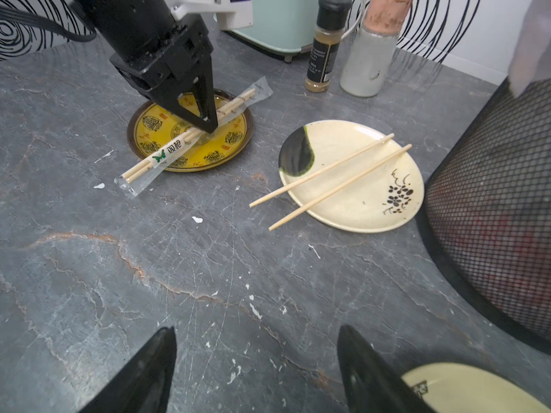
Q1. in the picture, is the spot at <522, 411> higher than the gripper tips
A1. no

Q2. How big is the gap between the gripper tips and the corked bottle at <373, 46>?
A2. 0.364 metres

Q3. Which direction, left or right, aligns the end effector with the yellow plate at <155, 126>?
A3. left

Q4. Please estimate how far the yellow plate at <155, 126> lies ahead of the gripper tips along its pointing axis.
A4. 0.246 metres

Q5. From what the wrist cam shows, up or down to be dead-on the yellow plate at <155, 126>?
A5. up

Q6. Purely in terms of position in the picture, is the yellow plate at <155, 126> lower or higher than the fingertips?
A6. higher

